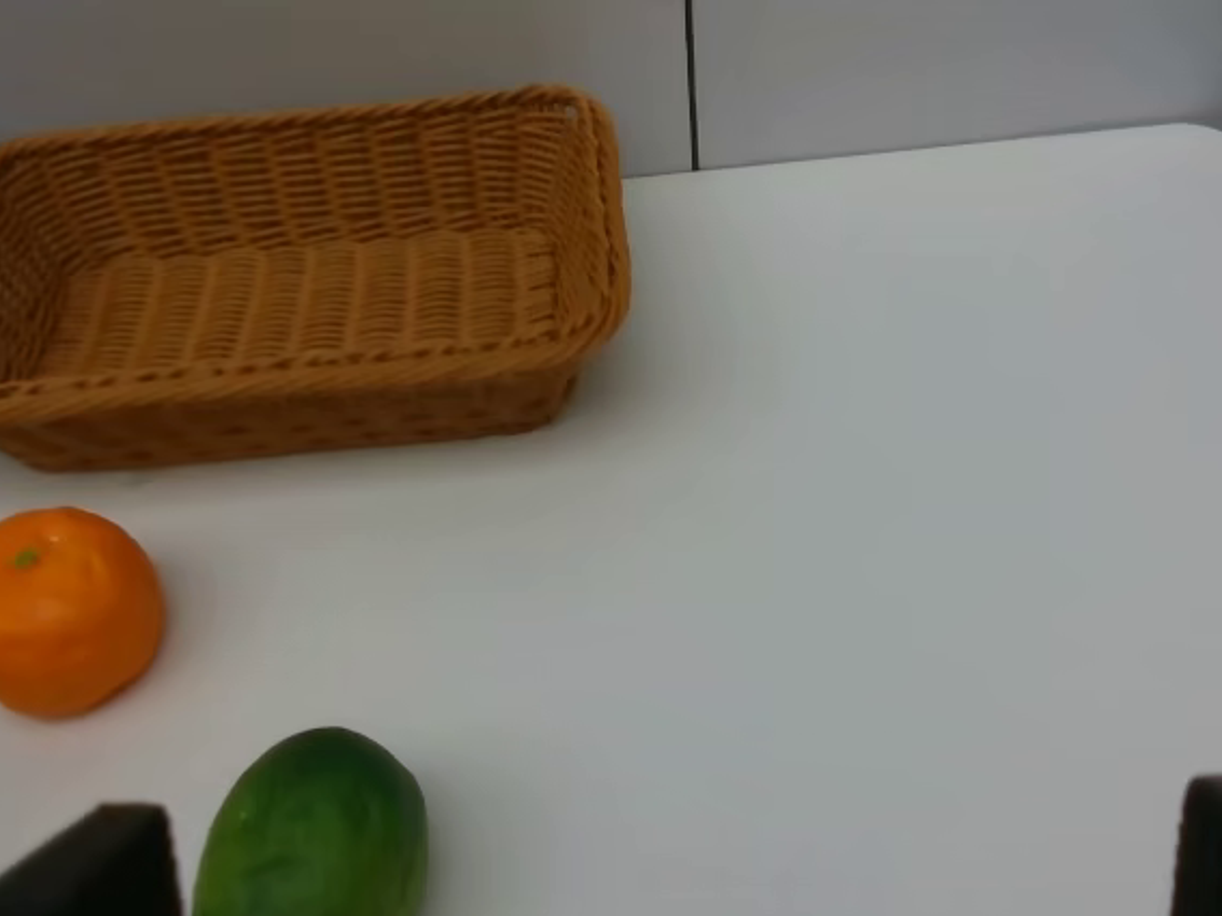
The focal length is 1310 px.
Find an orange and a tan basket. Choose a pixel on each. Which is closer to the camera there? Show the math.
Orange: at (54, 598), depth: about 43.9 cm
Tan basket: at (384, 274), depth: about 61.1 cm
Depths: 43.9 < 61.1
Closer to the camera: orange
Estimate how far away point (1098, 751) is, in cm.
42.7
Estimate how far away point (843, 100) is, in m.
0.641
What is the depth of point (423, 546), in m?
0.507
